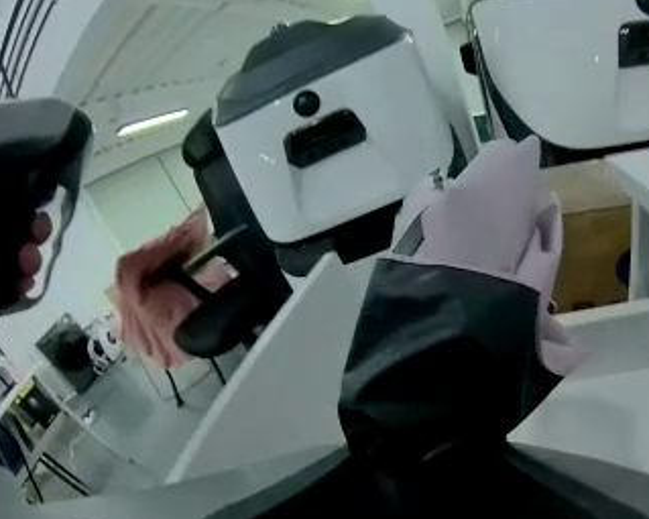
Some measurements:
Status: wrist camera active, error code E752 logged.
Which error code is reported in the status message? Error code E752
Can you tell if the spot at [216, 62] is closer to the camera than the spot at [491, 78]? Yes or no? No
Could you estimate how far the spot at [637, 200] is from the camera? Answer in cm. 11.6 cm
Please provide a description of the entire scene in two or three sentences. The photograph shows a tilted view of a bright indoor workspace, with a black-covered gripper and a pale pink item in the foreground. White devices with dark trim stand beyond white furniture panels. A black chair with a pink cloth draped over it is visible in the background.
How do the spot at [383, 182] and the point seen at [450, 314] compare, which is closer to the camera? The point seen at [450, 314]
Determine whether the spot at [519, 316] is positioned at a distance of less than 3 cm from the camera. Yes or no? No
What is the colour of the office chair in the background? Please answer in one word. Black
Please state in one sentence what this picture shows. The picture shows a pale pink item beside a black-covered gripper in a room containing white devices, white furniture and a black chair.
